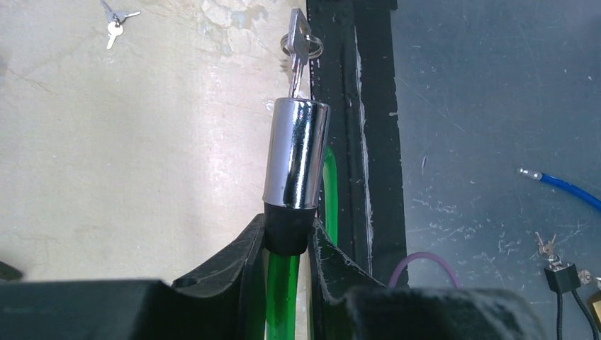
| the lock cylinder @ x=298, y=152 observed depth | 10.7 cm. |
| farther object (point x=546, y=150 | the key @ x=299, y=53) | Point x=546, y=150. |
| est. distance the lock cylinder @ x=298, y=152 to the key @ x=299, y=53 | 4.2 cm. |
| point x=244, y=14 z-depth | 38.6 cm. |
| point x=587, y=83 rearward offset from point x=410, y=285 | 7.0 cm. |
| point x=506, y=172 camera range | 41.4 cm. |
